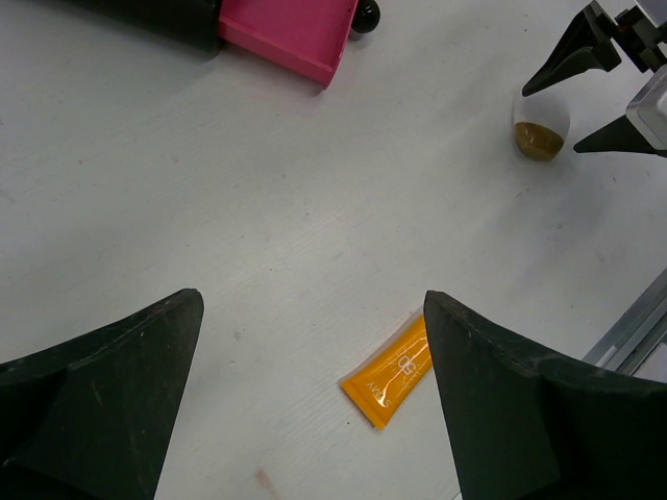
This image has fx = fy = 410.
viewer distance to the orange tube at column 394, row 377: 31.4 cm
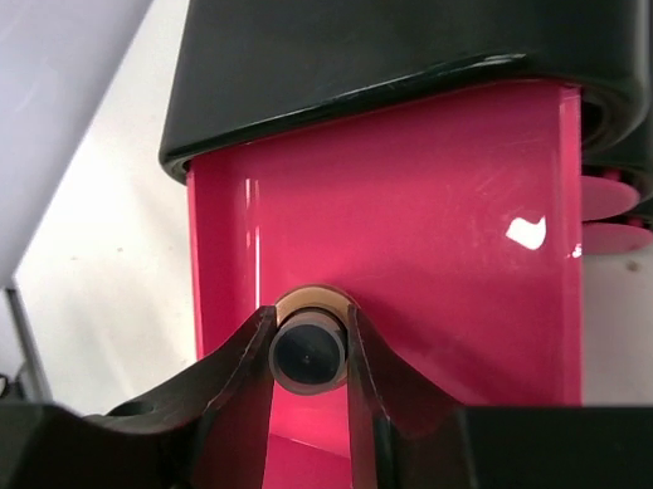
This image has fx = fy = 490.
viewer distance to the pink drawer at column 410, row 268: 18.4 cm
